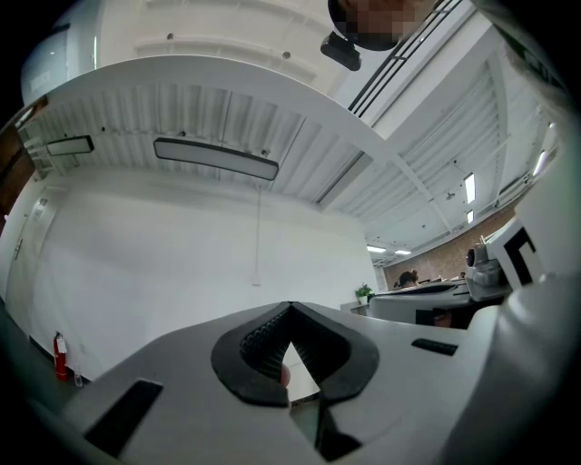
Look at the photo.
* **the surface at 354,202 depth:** 2.3 m
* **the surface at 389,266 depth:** 6.0 m
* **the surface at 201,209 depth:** 1.4 m
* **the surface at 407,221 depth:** 2.9 m
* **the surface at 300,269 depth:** 1.6 m
